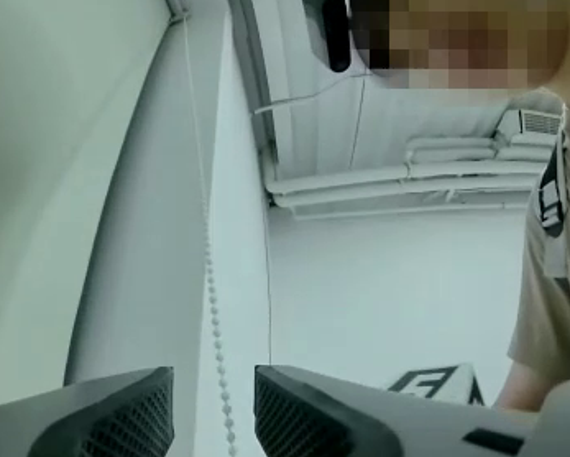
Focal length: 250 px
Work out which of the spot at pixel (367, 249) and the spot at pixel (179, 283) is closer to the camera. Answer: In the depth comparison of the spot at pixel (367, 249) and the spot at pixel (179, 283), the closer one is the spot at pixel (179, 283).
Please tell me the depth of the spot at pixel (316, 73) as seen from the camera. Answer in m. Answer: Seen from the camera, the spot at pixel (316, 73) lies at a depth of 1.45 metres.
In this picture, how far from the camera is the spot at pixel (360, 109)? Answer in m. Answer: The z-distance from the camera to the spot at pixel (360, 109) is 1.71 metres.
how far away is the spot at pixel (353, 156) from the camera in this shot
Answer in m. Answer: From where the picture was taken, the spot at pixel (353, 156) is about 2.09 metres away.
For this image, determine the depth of the spot at pixel (370, 272). Answer in m. Answer: The distance from the camera to the spot at pixel (370, 272) is 1.89 metres.
Estimate how far from the lens the spot at pixel (12, 268) is. Answer in m. Answer: The distance from the camera to the spot at pixel (12, 268) is 0.12 metres.
